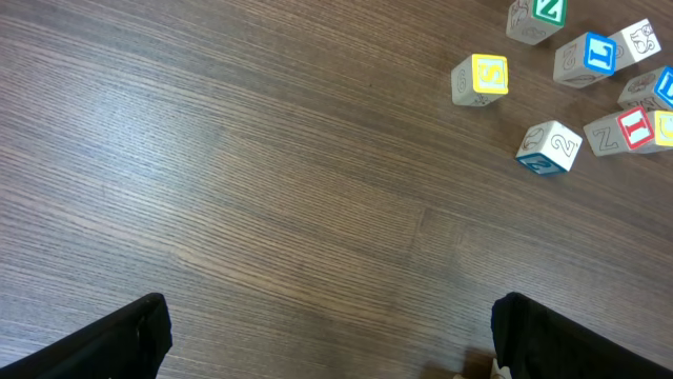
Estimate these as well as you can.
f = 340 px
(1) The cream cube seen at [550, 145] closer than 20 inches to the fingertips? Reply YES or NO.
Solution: YES.
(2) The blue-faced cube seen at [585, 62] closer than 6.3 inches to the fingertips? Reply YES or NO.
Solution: NO.
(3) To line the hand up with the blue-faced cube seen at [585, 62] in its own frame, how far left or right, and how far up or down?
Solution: 7.8 inches to the right / 1.8 inches up.
